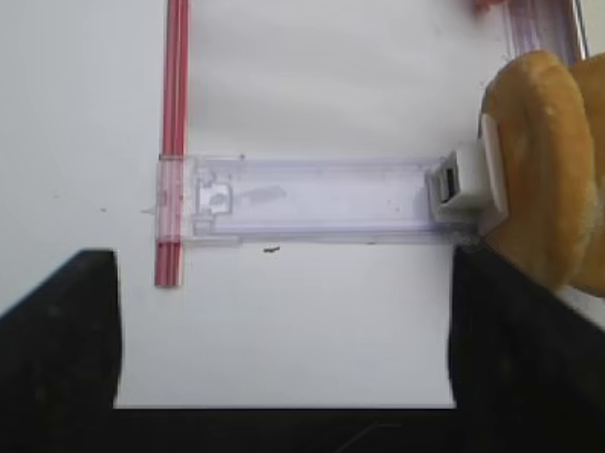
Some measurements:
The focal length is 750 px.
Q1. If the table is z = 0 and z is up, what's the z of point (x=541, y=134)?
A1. 3.4 inches

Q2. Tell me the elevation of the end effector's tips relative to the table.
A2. 7.8 inches

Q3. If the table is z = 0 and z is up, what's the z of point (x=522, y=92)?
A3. 3.1 inches

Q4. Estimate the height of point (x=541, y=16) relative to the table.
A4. 0.0 inches

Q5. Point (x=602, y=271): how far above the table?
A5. 1.8 inches

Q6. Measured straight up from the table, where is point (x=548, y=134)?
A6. 3.6 inches

